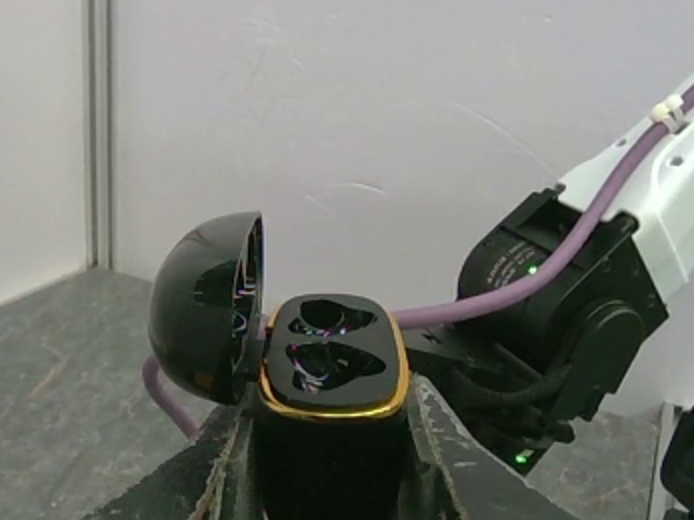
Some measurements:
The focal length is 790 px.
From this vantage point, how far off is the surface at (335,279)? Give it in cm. 92.9 centimeters.
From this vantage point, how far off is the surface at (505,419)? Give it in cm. 33.5 centimeters.
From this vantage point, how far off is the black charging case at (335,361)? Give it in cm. 12.9 centimeters.
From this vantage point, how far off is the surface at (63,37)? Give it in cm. 92.5 centimeters.
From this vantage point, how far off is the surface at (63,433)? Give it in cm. 66.0 centimeters.
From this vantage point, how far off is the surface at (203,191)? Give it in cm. 97.2 centimeters.
